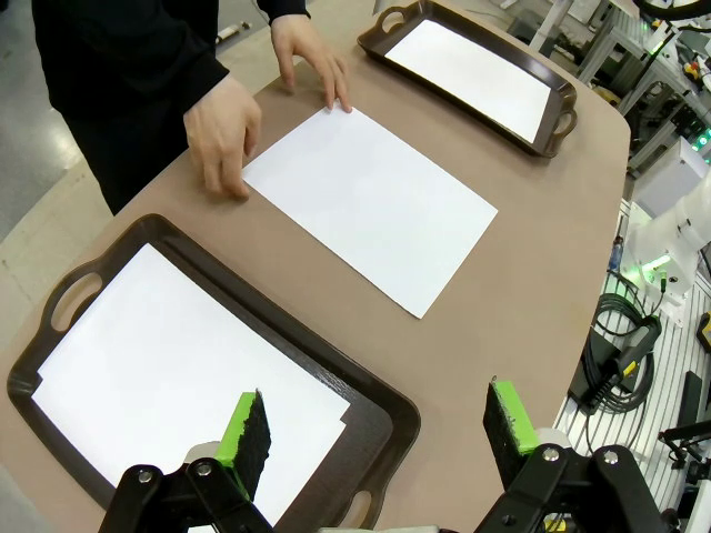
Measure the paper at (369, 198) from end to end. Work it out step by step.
Physical size ≈ 29.4 cm
Opposite edges: (286, 136), (459, 265)
Apparent size = √((459 - 286)² + (265 - 136)²) = 216 px
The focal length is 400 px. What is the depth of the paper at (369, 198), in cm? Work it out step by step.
Distance from the camera = focal length · physical size / apparent size = 400 · 29.4 / 216 = 54.4 cm
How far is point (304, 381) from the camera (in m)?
0.41
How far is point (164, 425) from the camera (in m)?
0.36
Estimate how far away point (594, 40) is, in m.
1.99
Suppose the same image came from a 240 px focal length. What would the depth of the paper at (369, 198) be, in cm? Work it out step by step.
Distance from the camera = focal length · physical size / apparent size = 240 · 29.4 / 216 = 32.7 cm
